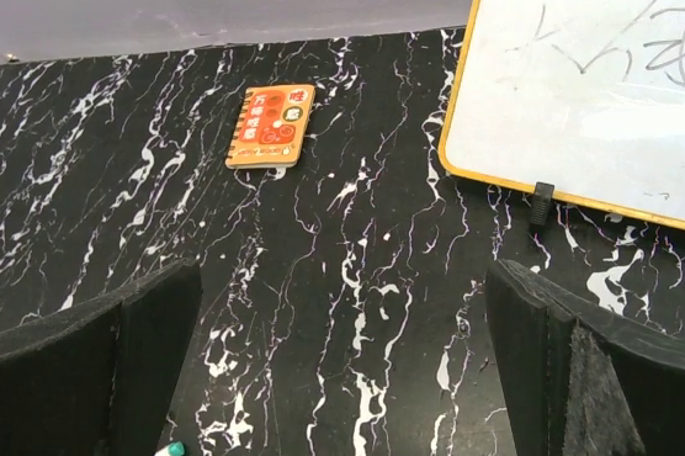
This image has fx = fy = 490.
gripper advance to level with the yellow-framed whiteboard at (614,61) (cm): 21.4
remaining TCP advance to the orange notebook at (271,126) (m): 0.309
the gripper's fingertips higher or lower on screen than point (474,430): higher
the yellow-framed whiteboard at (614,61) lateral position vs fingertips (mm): right: 186
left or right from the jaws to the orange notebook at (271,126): left
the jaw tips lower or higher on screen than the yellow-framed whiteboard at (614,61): lower
